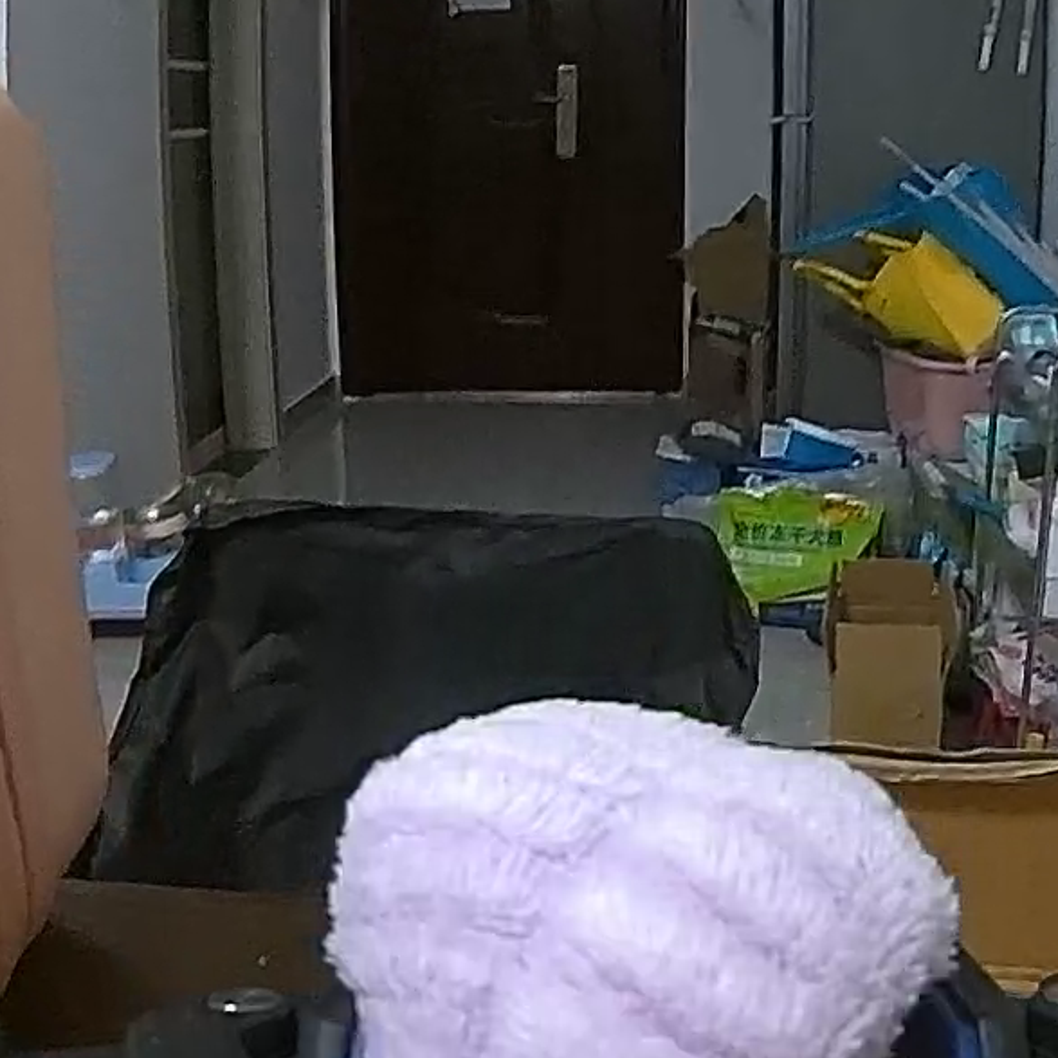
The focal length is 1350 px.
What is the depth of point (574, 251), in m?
4.442
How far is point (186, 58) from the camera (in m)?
3.219
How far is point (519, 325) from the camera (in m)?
4.531
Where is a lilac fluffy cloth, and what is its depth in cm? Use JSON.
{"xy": [628, 1008], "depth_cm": 10.1}
